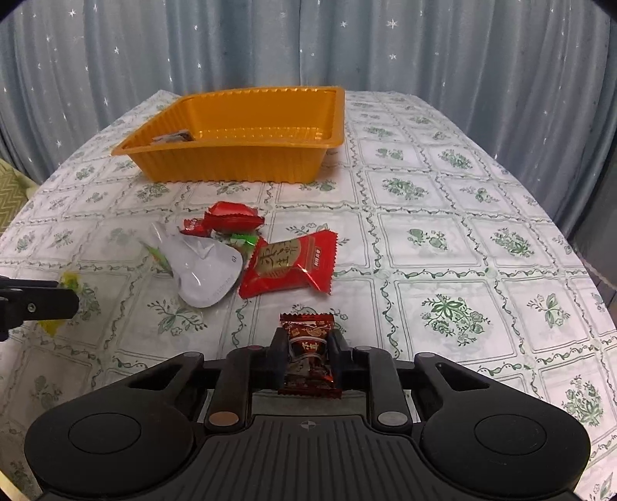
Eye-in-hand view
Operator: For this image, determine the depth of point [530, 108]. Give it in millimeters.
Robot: It's roughly 689 millimeters from the lens.
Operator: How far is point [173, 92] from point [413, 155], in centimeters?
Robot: Around 74.2 centimeters, point to point.
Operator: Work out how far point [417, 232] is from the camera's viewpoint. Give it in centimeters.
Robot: Its depth is about 25.0 centimeters.
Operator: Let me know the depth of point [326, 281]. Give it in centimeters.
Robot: I'd say 18.9 centimeters.
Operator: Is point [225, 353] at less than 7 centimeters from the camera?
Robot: no
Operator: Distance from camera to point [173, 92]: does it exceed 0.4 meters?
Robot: yes
